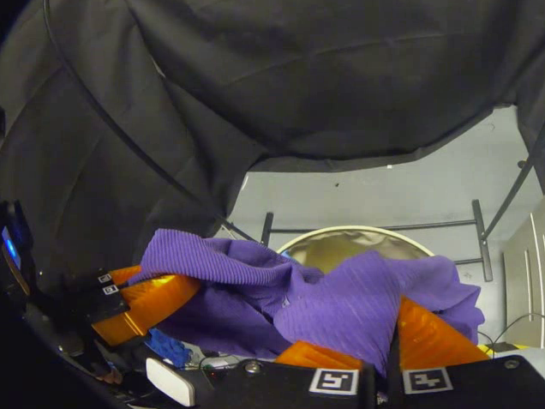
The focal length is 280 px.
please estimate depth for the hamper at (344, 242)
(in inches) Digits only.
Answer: 20.6
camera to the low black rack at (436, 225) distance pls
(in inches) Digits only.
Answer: 32.6
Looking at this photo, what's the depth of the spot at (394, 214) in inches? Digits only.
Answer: 36.8
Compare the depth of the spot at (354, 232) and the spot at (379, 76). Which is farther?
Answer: spot at (379, 76)
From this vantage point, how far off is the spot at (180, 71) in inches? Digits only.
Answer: 39.6
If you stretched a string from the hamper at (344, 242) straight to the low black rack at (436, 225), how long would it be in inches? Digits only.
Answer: 20.4
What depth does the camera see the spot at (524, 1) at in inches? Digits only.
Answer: 15.2
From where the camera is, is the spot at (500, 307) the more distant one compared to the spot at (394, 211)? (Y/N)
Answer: N
